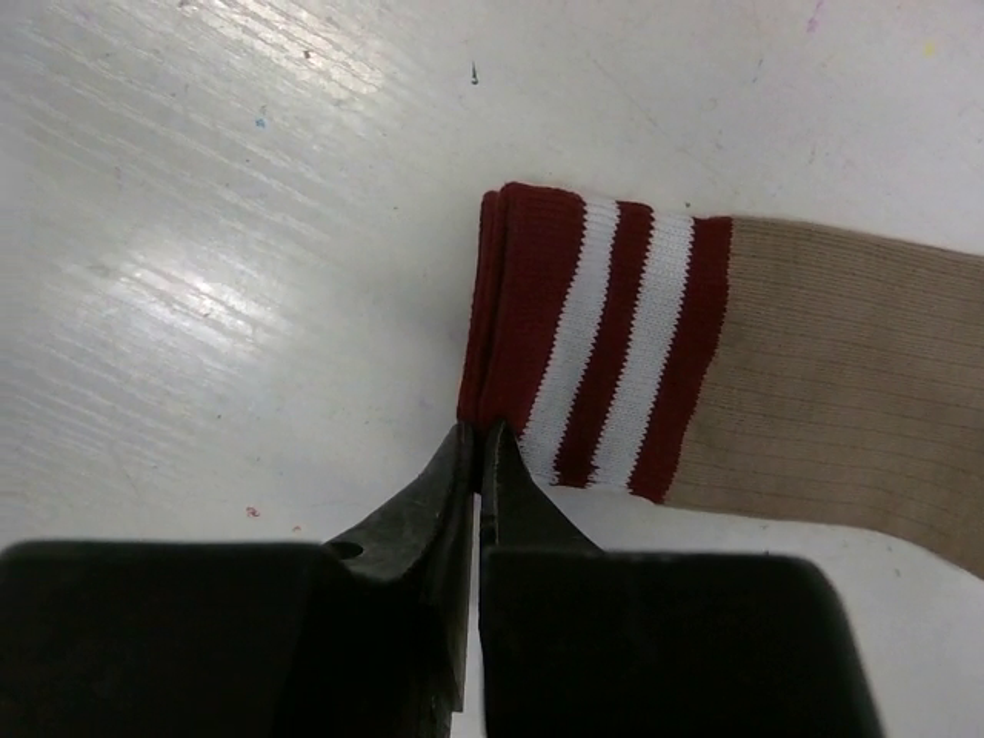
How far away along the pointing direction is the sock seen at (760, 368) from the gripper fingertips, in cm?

1.9 cm

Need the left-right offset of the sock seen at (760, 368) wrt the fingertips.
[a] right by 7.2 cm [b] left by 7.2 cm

a

